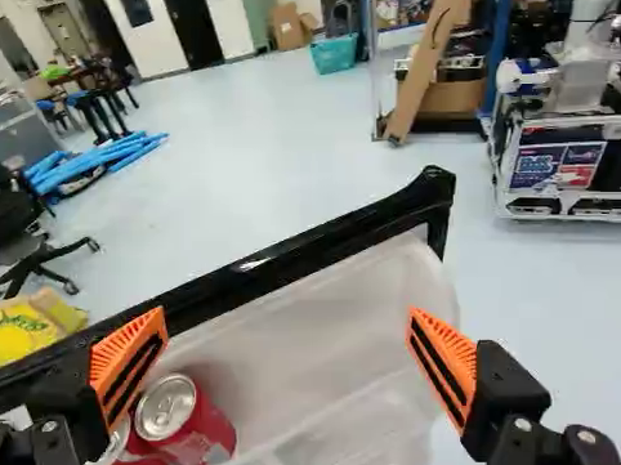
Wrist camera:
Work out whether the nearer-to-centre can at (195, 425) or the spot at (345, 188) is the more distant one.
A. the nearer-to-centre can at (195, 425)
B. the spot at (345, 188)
B
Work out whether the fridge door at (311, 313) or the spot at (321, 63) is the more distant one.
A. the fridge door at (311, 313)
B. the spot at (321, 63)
B
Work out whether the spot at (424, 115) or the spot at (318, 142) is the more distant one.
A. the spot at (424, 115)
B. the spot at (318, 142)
B
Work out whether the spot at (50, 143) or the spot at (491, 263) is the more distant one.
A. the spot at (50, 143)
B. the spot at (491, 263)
A
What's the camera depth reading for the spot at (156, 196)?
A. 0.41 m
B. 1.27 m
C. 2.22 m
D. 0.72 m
C
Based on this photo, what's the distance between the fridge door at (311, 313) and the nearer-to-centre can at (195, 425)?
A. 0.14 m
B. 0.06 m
A
